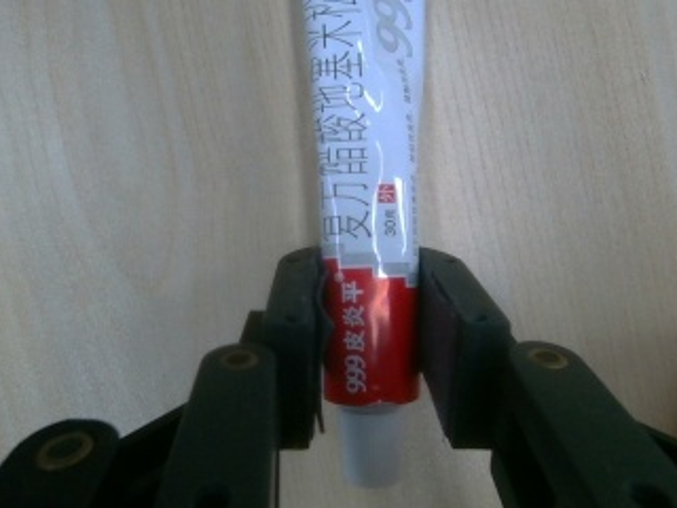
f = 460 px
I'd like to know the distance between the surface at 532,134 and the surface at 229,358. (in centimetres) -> roughly 9.2cm
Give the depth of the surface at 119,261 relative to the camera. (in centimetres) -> roughly 11.2cm
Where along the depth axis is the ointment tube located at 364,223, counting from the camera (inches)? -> roughly 3.4in
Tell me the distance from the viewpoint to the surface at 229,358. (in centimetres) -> roughly 7.0cm
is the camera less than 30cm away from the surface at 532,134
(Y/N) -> Y
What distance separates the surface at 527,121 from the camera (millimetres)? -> roughly 116mm
